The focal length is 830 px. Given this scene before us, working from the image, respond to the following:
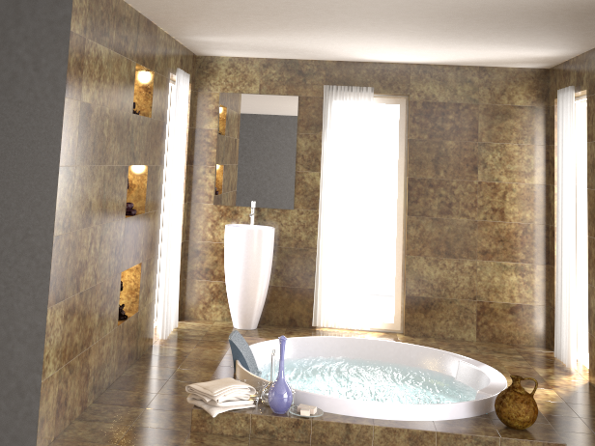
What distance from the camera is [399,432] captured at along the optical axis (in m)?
4.92

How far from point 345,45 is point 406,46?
0.50m

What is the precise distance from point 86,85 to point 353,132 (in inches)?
148

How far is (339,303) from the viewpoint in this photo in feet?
26.5

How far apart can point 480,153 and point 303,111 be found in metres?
1.68

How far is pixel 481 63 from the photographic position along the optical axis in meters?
7.68

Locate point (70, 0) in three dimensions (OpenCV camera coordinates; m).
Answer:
(-1.20, -1.16, 4.23)

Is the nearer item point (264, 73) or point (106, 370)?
point (106, 370)

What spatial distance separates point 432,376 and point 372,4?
273 cm

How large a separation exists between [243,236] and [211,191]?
2.28ft

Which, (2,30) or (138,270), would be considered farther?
(138,270)

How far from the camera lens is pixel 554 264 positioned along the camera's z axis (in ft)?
25.6

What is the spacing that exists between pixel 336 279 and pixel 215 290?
1140mm

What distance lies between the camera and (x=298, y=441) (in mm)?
4948

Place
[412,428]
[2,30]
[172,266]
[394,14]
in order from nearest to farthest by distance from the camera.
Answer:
[2,30], [412,428], [394,14], [172,266]

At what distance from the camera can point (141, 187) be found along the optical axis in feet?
20.8

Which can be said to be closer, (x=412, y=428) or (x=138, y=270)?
(x=412, y=428)

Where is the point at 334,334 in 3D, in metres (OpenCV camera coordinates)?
(0.32, 0.96, 7.94)

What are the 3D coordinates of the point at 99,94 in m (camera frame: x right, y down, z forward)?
(-1.18, -0.75, 4.89)

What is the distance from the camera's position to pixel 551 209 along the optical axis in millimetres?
7895

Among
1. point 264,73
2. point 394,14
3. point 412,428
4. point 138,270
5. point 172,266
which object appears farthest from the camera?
point 264,73

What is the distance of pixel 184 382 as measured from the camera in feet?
19.6

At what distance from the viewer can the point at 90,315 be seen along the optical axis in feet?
16.8
